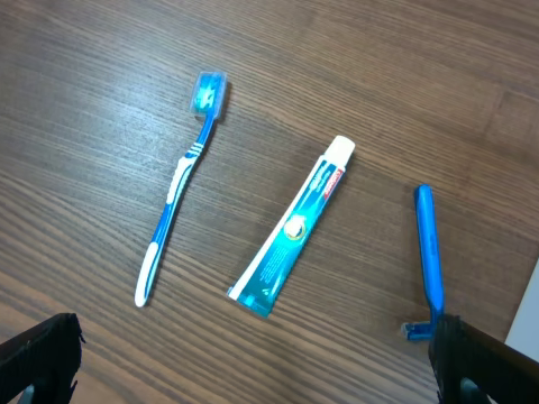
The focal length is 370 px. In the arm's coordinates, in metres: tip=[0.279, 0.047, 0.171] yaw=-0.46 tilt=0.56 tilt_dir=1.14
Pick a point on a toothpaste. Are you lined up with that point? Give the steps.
Toothpaste: at (255, 290)
Spot straight below the gripper: (260, 273)
Gap right in the picture ≈ -0.003 m
Gap up in the picture ≈ -0.012 m
Picture right, in the arm's axes = (cos(yaw), sin(yaw)) = (cos(-0.46), sin(-0.46)) = (0.896, -0.444)
Picture up, in the arm's axes = (-sin(yaw), cos(yaw)) = (0.444, 0.896)
Move = gap right × picture right + gap up × picture up = -0.003 × (0.896, -0.444) + (-0.012) × (0.444, 0.896) = (-0.008, -0.009) m
Goal = tip + move = (0.279, 0.047) + (-0.008, -0.009) = (0.271, 0.038) m
Length of the move = √((-0.008)² + (-0.009)²) = 0.012 m
Lined up (within 0.02 m)? 0.012 < 0.02, so yes
